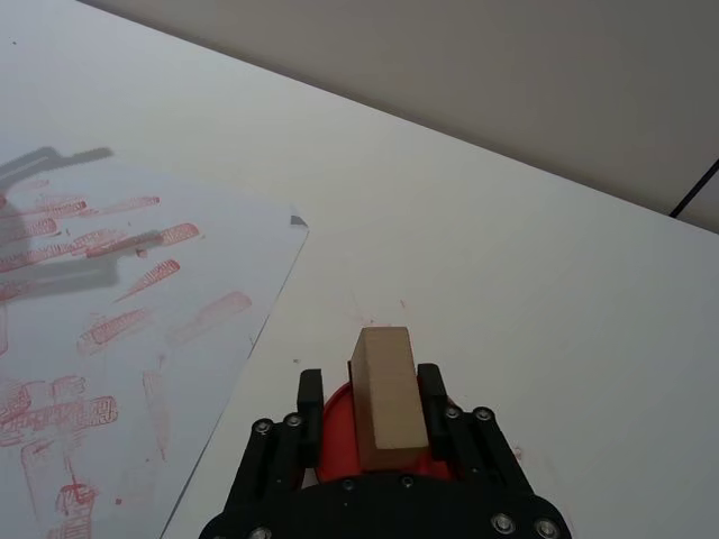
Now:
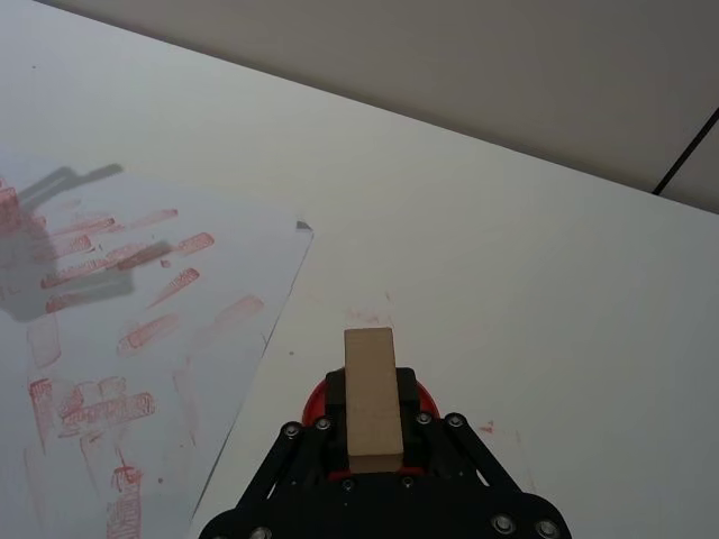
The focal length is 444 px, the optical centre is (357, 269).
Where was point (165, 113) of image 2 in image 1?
[152, 100]
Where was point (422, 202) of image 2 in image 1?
[425, 205]
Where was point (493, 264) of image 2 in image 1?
[501, 272]
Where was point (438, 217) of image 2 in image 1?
[442, 221]
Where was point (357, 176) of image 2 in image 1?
[356, 176]
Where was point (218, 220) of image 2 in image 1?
[204, 211]
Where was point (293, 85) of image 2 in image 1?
[290, 83]
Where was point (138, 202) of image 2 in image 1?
[115, 187]
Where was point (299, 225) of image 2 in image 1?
[293, 219]
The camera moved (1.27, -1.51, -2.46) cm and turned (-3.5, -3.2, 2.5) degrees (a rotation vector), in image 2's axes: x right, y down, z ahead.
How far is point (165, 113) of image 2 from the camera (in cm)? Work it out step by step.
Match in image 1: (152, 100)
Lens distortion: small
Without the rotation = (152, 100) rotated by (3.5, 3.2, -2.5) degrees = (169, 81)
Shift in y = 81 − 113 = -32 px
Pixels from centre = 81 − 269 = -188 px
Depth = (focal length × move down − pixels from centre × move ahead) / shift = (444 × (-1.51) − (-188) × (-2.46)) / (-32) = (-670.44 − 462.48) / (-32) = -1132.92 / (-32) = 35.4 cm
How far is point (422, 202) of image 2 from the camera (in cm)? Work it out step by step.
Match in image 1: (425, 205)
Lens distortion: small
Without the rotation = (425, 205) rotated by (3.5, 3.2, -2.5) degrees = (448, 173)
Shift in y = 173 − 202 = -29 px
Pixels from centre = 173 − 269 = -96 px
Depth = (focal length × move down − pixels from centre × move ahead) / shift = (444 × (-1.51) − (-96) × (-2.46)) / (-29) = (-670.44 − 236.16) / (-29) = -906.6 / (-29) = 31.3 cm
